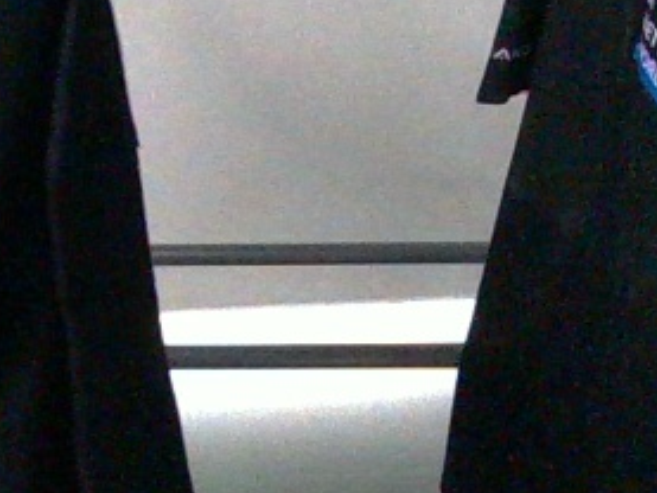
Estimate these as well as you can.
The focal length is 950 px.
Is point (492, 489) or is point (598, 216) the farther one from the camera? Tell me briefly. The farther one is point (492, 489).
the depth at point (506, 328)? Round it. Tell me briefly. About 33 inches from the camera.
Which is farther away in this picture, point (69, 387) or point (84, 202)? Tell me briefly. I think point (69, 387).
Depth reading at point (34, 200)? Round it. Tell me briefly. It's 11 inches away.
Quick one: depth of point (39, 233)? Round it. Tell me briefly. The camera is 11 inches from point (39, 233).
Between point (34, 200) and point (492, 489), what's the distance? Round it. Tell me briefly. The distance is about 31 inches.
